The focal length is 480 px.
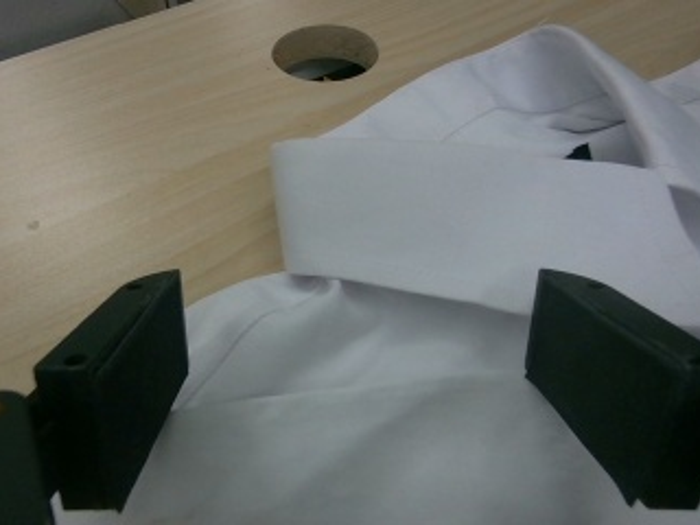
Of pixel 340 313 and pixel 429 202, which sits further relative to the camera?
pixel 429 202

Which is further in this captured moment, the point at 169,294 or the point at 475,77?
the point at 475,77

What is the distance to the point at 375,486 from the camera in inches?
3.48

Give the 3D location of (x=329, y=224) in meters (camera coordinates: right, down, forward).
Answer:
(-0.005, -0.010, 0.123)

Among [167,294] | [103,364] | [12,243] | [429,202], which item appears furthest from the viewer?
[12,243]

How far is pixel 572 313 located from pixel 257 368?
0.059 m

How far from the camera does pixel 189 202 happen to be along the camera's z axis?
0.162 m

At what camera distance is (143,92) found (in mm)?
200

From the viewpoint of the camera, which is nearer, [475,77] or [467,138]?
[467,138]

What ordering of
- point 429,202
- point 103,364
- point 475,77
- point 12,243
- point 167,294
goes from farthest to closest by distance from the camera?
point 475,77, point 12,243, point 429,202, point 167,294, point 103,364

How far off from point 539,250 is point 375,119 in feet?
0.292

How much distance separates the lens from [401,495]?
88 mm

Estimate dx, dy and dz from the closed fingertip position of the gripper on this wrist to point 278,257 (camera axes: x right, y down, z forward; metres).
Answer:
(-0.025, -0.009, 0.036)

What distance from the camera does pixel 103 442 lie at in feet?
0.209

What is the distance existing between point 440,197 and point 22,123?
0.176 metres

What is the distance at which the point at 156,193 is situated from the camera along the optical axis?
164 millimetres

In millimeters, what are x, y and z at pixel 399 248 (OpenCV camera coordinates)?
(11, -3, 105)

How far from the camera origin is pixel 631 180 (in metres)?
0.115

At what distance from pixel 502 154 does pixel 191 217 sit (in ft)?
0.328

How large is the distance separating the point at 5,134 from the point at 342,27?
0.160m

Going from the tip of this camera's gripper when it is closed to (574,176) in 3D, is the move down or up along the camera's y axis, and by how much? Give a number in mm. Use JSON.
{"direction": "up", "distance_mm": 27}

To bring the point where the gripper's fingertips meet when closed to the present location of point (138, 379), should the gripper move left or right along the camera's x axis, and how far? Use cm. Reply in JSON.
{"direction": "left", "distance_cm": 3.6}

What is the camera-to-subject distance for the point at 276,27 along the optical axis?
23.6 cm

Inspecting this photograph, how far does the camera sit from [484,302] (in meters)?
0.091

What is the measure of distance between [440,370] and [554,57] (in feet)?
0.426

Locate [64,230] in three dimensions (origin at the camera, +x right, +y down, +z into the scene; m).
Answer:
(-0.096, -0.011, 0.153)

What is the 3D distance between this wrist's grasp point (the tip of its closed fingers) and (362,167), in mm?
33
